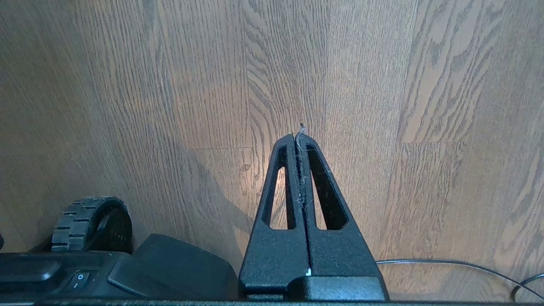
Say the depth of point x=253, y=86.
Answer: 440 mm
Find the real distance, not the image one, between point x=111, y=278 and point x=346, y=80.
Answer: 428 mm
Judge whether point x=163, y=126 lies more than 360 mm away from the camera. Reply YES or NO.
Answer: YES
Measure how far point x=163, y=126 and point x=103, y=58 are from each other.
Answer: 137 mm
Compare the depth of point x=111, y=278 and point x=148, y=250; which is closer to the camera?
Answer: Point x=111, y=278
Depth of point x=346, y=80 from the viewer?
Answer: 431 mm
